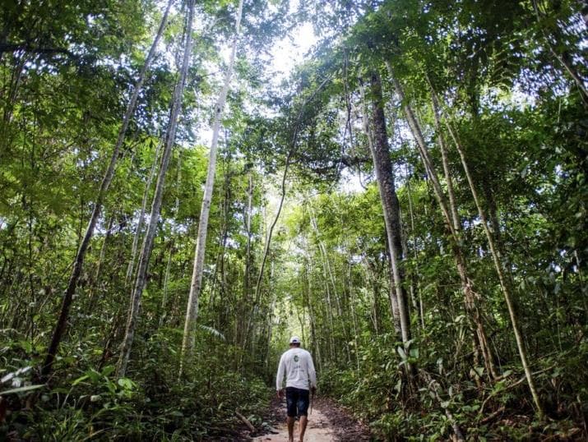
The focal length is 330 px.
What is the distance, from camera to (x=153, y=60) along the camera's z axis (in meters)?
6.48

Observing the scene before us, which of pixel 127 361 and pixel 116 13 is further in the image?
pixel 116 13

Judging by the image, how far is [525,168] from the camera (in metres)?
2.74

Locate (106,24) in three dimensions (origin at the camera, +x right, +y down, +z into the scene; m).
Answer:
(-3.03, -3.18, 5.38)

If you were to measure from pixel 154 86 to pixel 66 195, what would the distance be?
2.81m

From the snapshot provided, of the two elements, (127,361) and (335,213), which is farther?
(335,213)

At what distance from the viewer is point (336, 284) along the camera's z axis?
16.5 metres

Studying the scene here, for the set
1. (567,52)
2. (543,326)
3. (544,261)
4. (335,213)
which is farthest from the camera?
(335,213)

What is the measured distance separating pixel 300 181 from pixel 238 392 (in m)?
6.18

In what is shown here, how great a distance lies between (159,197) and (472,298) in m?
4.63

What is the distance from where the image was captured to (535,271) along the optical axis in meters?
3.00

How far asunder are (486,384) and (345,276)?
11041mm

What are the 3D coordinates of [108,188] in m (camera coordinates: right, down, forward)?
(-2.69, -0.47, 4.81)

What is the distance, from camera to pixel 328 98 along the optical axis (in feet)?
16.5

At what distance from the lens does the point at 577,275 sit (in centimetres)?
292

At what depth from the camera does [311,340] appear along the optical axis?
74.1 ft

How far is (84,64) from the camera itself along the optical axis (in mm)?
4375

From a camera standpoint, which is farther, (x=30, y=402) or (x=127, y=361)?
(x=127, y=361)

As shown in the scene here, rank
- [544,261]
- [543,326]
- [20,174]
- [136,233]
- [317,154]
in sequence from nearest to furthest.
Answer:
[544,261], [20,174], [543,326], [136,233], [317,154]

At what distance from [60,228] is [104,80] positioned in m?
2.28

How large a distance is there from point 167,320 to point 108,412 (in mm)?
5204

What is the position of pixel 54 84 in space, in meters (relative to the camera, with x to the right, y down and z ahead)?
(-3.25, -1.86, 4.52)

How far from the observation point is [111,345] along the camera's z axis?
5098mm
